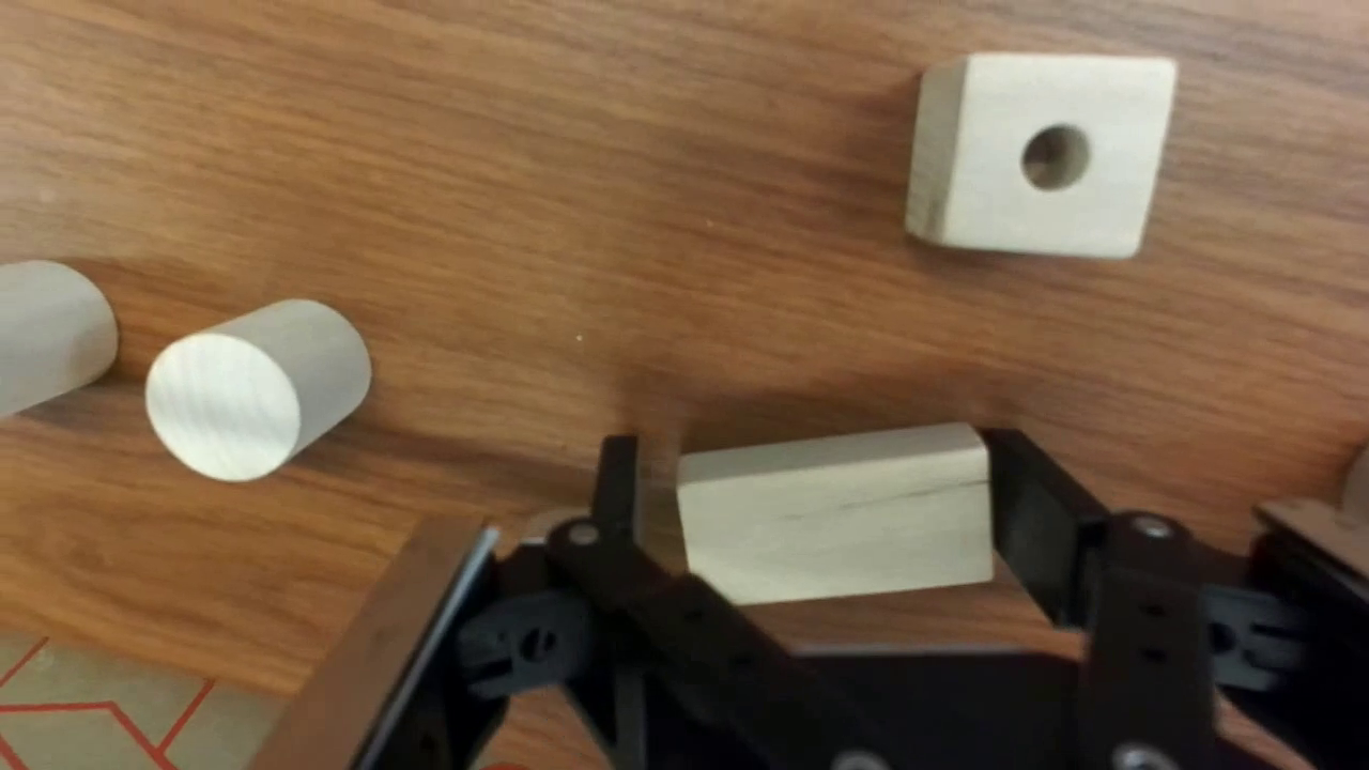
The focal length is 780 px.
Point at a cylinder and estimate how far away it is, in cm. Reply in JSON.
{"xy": [259, 381], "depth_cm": 14.3}
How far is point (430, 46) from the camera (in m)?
0.153
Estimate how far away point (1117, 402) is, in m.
0.164
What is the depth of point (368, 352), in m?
0.173
